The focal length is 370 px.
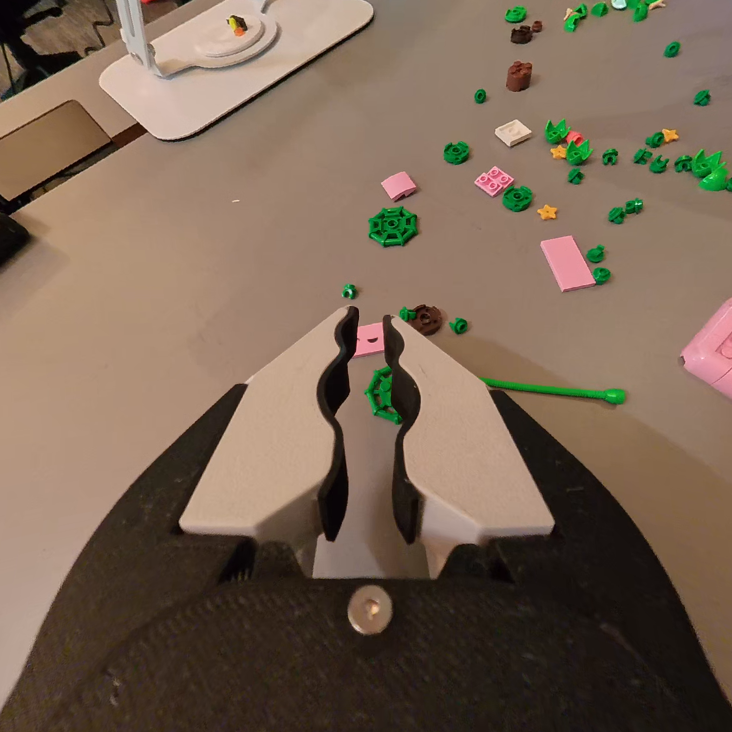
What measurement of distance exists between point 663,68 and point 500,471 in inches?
12.70

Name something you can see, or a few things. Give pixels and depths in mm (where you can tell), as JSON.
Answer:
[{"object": "white stand", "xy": [239, 54], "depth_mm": 315}, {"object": "green stem", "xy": [554, 389], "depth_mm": 162}, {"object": "small pink tile", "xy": [367, 339]}]

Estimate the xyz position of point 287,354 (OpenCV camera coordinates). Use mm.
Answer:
(-23, -4, 108)

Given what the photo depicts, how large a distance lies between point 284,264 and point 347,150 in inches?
4.02

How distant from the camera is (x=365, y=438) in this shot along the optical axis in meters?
0.172

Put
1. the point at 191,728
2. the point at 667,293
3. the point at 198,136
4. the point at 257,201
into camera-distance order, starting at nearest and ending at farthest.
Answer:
the point at 191,728 < the point at 667,293 < the point at 257,201 < the point at 198,136

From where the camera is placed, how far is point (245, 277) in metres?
0.223

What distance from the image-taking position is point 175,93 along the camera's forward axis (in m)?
0.314

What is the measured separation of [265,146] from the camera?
0.271 m

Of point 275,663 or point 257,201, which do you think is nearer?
point 275,663

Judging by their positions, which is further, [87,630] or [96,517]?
[96,517]

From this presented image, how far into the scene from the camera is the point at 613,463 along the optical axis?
0.150 metres

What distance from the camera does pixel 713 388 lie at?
0.506 feet

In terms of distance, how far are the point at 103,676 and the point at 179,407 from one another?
0.161 meters

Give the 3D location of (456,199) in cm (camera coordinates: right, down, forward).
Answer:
(5.5, -10.2, 22.0)

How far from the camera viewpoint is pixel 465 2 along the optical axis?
0.308 metres

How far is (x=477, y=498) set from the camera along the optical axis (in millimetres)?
70
